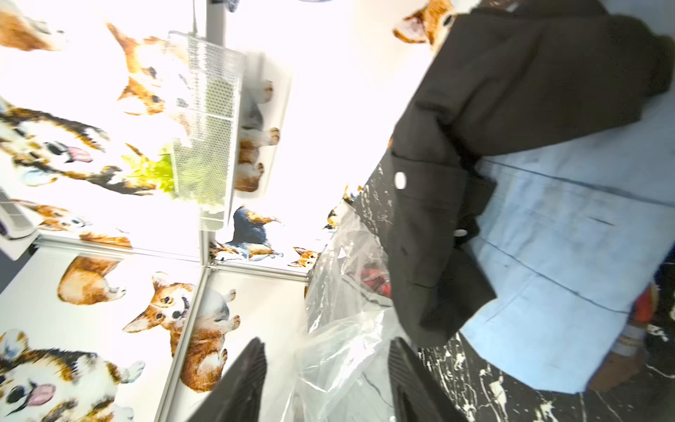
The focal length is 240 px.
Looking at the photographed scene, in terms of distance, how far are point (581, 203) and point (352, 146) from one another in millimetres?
484

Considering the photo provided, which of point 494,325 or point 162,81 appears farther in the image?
point 162,81

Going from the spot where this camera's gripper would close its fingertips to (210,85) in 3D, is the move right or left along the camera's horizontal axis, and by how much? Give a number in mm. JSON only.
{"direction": "left", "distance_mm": 208}

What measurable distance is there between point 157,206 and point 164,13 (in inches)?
20.05

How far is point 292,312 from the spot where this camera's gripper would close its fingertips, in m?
0.936

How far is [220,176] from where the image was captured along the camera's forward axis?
1.585 feet

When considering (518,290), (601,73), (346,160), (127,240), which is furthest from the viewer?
(127,240)

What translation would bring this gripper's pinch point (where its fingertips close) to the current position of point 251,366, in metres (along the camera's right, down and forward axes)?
(-0.030, 0.004, -0.005)

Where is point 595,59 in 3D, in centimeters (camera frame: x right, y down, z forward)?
(13.4, -7.2, 11.8)

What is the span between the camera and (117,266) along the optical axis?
847 millimetres

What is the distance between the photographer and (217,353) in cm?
80.1

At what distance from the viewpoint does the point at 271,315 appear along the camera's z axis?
92.8cm

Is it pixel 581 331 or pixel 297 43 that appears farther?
pixel 297 43

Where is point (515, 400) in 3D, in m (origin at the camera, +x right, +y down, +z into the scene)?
(0.180, 0.165, 0.224)

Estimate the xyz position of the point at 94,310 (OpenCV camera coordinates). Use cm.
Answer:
(-74.6, 28.8, 75.4)

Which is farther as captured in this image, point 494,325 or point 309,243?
point 309,243

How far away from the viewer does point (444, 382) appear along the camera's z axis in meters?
0.302

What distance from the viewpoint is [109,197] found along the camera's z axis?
2.265 ft

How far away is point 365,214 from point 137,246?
33.36 inches

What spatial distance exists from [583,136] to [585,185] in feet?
0.092

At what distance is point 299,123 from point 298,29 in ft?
0.562

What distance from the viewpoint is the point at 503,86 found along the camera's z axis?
13.7 cm

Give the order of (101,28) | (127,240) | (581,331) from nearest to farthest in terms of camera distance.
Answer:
1. (581,331)
2. (101,28)
3. (127,240)

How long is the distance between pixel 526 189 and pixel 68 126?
828mm

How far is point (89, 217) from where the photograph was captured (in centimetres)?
74.8

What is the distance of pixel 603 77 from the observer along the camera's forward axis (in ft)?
0.387

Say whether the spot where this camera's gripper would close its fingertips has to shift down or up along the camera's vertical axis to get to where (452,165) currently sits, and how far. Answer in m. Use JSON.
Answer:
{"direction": "up", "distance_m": 0.081}
